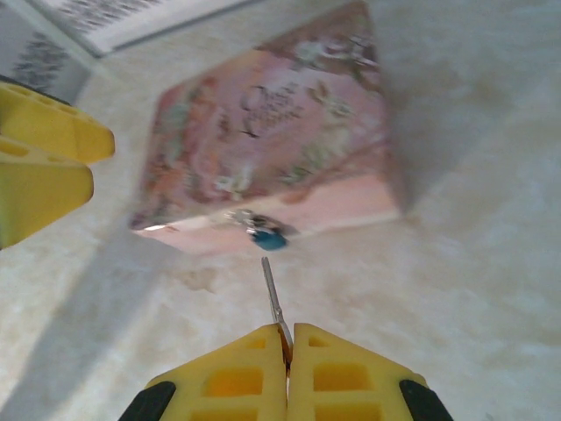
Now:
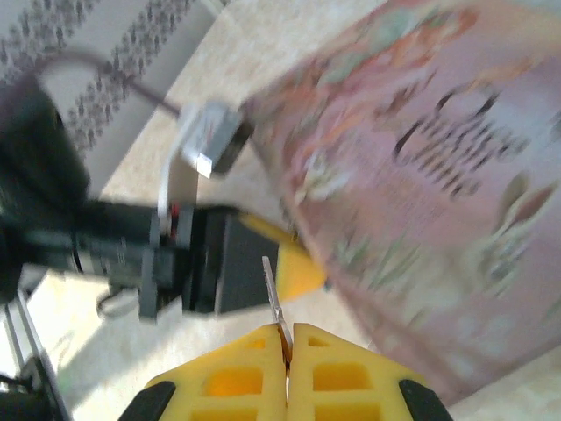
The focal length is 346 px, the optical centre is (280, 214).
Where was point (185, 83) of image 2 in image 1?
hidden
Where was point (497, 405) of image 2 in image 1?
hidden
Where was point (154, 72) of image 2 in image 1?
hidden
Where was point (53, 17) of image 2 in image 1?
out of view
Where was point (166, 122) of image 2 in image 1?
hidden
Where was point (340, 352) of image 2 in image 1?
on the gripper
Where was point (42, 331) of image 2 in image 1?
out of view
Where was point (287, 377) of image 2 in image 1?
on the gripper
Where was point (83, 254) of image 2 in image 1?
out of view
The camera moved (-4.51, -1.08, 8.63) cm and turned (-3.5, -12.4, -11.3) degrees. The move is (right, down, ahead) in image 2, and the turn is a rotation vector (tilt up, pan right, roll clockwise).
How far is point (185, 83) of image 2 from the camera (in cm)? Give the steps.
In image 1: hidden, so can't triangulate
Estimated depth ≈ 65.2 cm
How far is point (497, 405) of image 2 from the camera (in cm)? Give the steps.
In image 1: hidden, so can't triangulate
Estimated depth ≈ 18.9 cm
